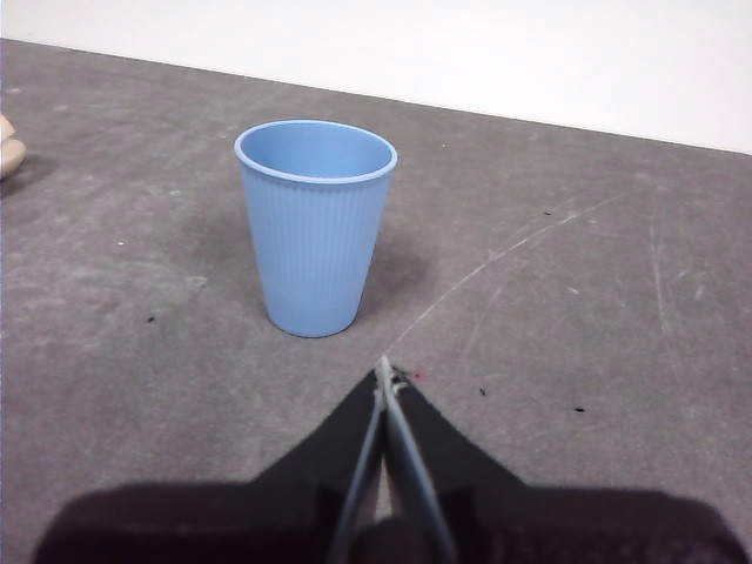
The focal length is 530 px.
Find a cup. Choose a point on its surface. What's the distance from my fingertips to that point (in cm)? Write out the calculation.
Where the fingertips would meet: pixel (384, 382), depth ~ 13.4 cm
Cup: pixel (314, 253), depth ~ 27.3 cm
Forward = object depth - fingertip depth = 27.3 - 13.4 = 13.9 cm
Right of the fingertips ~ -3.7 cm
Down from the fingertips ~ -4.0 cm
Total distance = sqrt(forward**2 + right**2 + down**2) = sqrt(13.9**2 + (-3.7)**2 + (-4.0)**2) = 14.9 cm
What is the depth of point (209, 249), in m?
0.38
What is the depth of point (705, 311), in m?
0.38
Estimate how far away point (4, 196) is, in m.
0.40
